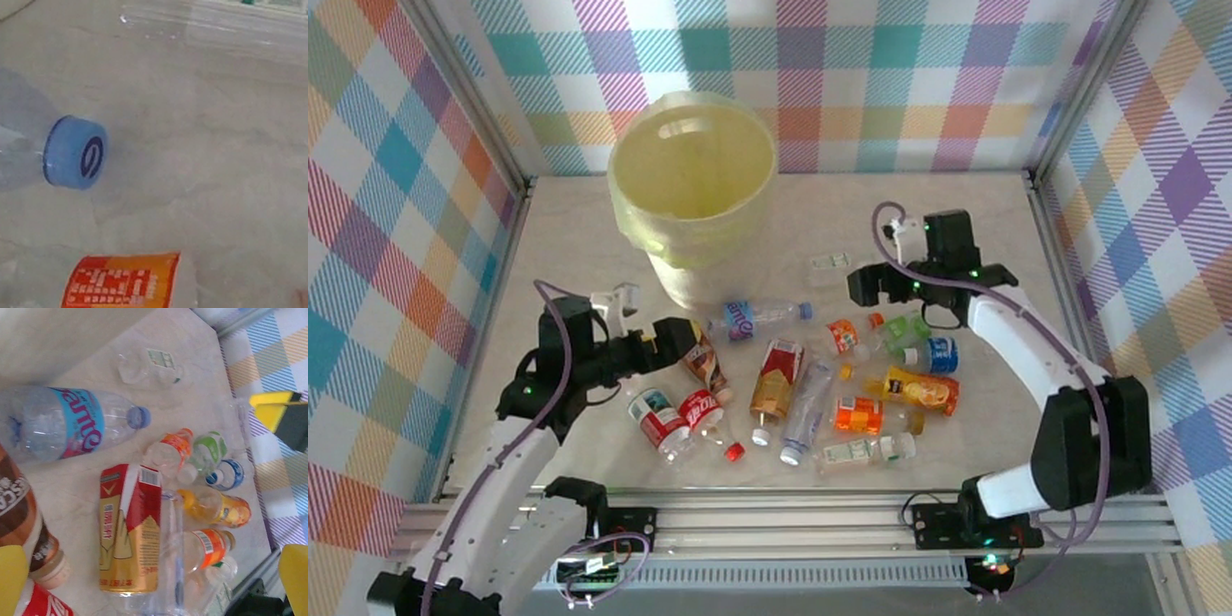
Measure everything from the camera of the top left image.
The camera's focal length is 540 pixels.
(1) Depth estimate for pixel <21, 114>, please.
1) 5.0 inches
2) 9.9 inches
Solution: 2
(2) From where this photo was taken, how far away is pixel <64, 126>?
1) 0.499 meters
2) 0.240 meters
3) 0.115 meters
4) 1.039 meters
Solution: 2
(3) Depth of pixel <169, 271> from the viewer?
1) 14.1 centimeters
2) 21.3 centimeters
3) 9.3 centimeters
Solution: 2
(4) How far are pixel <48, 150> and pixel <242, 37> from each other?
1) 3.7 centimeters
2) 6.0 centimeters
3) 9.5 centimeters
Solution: 3
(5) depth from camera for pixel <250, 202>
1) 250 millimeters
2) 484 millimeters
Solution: 1
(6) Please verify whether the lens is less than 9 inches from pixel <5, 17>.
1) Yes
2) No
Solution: 2
